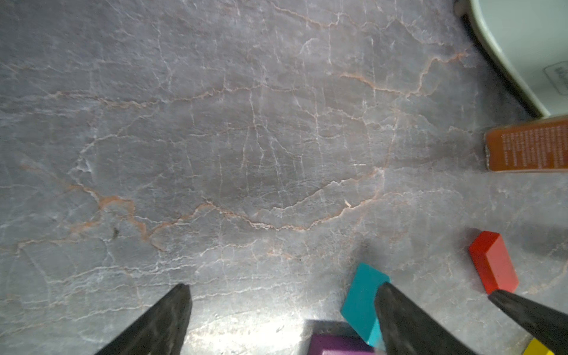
Should the jaws be shifted right to match up with the red brick?
Answer: yes
Tell me the distance from the camera to the red brick. Give it in centimeters. Leave out the unit.
Answer: 18.8
